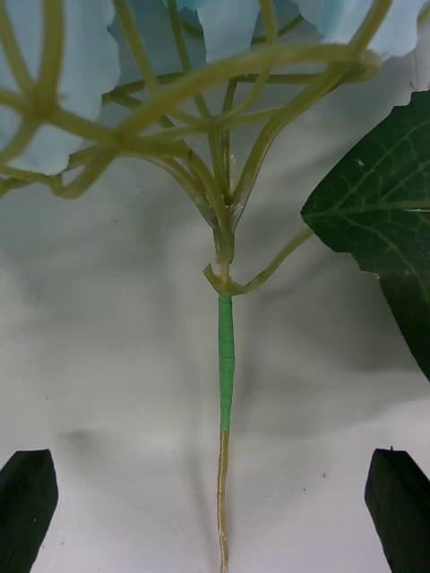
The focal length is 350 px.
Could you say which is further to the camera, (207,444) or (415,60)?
(207,444)

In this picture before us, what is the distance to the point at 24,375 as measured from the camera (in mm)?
109

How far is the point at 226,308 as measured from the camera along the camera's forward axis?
10.6 centimetres

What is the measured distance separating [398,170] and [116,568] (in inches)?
6.74

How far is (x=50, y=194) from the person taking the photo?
94 millimetres

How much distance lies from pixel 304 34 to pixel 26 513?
0.458 feet

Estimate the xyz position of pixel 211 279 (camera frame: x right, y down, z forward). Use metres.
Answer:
(0.000, -0.002, 0.103)

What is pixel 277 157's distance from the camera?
9.5cm

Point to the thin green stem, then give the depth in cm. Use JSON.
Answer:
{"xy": [223, 357], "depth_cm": 11.1}

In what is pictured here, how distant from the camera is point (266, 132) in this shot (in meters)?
0.10

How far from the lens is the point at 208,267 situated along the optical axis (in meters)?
0.10

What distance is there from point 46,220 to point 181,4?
64 millimetres

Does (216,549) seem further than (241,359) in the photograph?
Yes

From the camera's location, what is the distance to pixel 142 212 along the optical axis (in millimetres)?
97

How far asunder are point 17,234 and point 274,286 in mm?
75

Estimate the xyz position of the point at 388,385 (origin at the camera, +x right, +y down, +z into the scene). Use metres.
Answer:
(0.059, 0.033, 0.117)

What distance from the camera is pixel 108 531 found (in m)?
0.13

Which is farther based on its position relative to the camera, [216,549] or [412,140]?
[216,549]
